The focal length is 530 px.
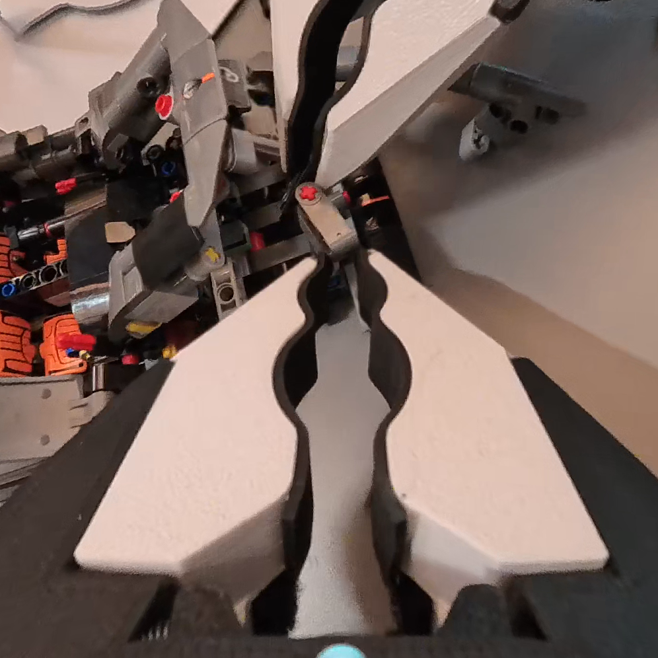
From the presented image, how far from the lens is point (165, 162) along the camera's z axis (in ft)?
0.559

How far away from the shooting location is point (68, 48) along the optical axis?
0.858ft

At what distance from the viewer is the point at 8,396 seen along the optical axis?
151 mm

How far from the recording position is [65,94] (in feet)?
0.832

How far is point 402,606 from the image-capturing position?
15.7 centimetres

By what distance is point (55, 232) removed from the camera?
183 millimetres

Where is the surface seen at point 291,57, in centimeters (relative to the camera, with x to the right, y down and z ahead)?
(-0.9, -6.6, 12.6)

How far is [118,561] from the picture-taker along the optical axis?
6.5 cm

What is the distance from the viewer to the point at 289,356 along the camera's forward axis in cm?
9.7

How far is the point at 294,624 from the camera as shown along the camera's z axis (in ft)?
0.542
